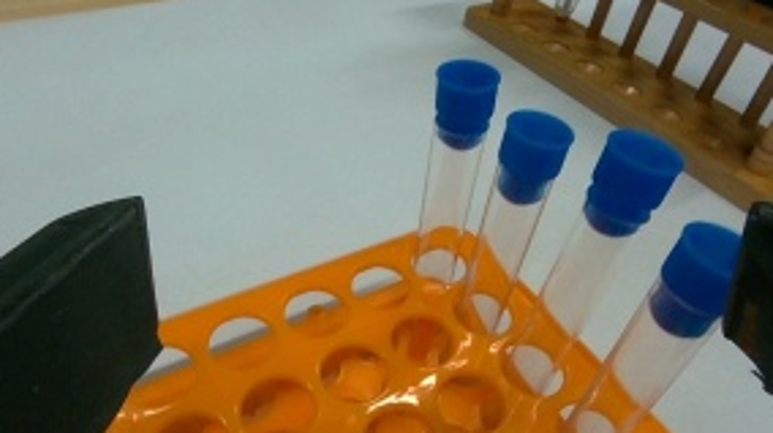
the blue cap near (638,170) length estimate (metres): 0.023
the wooden tube rack near (747,156) depth from viewpoint (metres): 0.328
object width the blue cap near (638,170) (metres): 0.014
lens-to-blue-capped test tube near (466,77) distance (metres): 0.150
